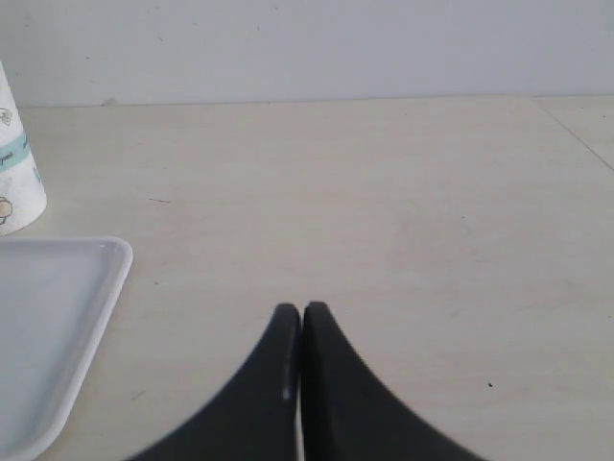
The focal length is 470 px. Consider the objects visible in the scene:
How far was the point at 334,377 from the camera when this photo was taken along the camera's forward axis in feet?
0.268

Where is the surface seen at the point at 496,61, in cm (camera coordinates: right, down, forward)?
(24.5, -19.1, 61.2)

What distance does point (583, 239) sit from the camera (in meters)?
0.395

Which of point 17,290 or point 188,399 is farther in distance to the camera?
point 17,290

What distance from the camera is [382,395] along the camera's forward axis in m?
0.077

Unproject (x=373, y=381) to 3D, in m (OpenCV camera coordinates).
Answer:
(0.012, 0.029, 0.082)

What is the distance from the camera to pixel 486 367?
29.6 cm

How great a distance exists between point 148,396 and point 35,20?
0.501 m

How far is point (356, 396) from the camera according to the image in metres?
0.076

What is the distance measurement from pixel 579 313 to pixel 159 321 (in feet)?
0.955

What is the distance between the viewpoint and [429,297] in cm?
34.4

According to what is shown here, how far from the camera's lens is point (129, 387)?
0.946 ft

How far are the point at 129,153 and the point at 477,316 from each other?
399mm

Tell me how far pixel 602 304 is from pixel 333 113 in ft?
1.222

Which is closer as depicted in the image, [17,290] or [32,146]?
[17,290]

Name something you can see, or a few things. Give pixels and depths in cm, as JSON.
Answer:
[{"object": "roll", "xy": [14, 163], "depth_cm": 40.3}]

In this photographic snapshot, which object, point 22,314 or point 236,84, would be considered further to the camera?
point 236,84

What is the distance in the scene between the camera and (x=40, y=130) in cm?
58.2
